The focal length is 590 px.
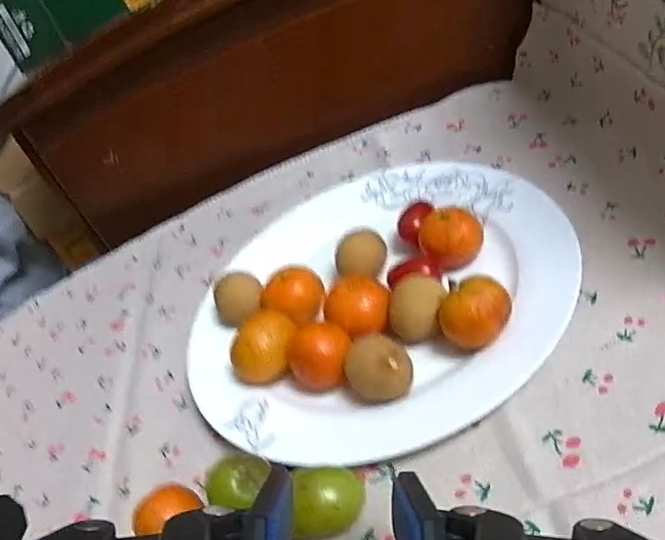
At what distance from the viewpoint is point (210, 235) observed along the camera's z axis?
1.383ft

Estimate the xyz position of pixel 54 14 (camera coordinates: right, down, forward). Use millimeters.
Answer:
(-205, -197, 374)

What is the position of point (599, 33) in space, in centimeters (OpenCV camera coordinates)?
(15.7, -14.7, 30.6)

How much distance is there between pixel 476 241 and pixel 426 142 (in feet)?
0.470

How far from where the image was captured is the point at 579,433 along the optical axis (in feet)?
0.643

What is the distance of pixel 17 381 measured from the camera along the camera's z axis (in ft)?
1.295

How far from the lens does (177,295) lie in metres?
0.380

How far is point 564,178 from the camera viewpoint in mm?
316

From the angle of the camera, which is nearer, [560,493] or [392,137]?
[560,493]

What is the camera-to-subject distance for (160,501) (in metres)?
0.218

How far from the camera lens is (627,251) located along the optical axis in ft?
0.836

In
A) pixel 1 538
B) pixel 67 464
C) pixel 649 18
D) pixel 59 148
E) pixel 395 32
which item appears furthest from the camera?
pixel 59 148

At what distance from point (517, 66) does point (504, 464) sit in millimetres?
306

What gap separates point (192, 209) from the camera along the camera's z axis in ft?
1.514

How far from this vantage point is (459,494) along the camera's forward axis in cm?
19.8

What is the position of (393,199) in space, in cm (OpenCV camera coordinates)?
(3.6, -4.2, 34.6)

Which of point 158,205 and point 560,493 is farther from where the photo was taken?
point 158,205

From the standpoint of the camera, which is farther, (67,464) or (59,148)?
(59,148)

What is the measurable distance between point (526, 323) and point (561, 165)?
135 millimetres

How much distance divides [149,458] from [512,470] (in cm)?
18.1

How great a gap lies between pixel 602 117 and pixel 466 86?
0.128m

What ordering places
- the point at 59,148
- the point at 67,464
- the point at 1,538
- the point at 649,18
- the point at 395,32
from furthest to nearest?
the point at 59,148 > the point at 395,32 > the point at 67,464 > the point at 649,18 > the point at 1,538

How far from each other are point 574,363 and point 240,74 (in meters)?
0.321
